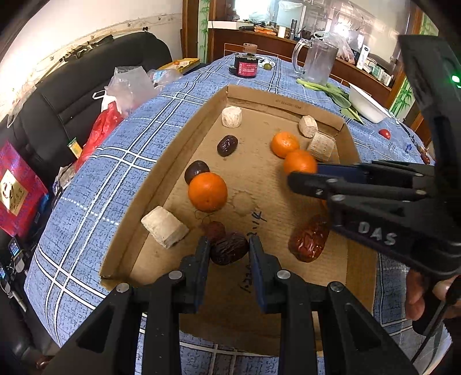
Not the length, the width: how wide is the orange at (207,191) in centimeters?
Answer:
Looks like 3.2 centimetres.
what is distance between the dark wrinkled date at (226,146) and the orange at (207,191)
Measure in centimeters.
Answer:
Straight line: 7.2 centimetres.
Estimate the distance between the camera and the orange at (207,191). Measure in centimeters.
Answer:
13.9 centimetres.
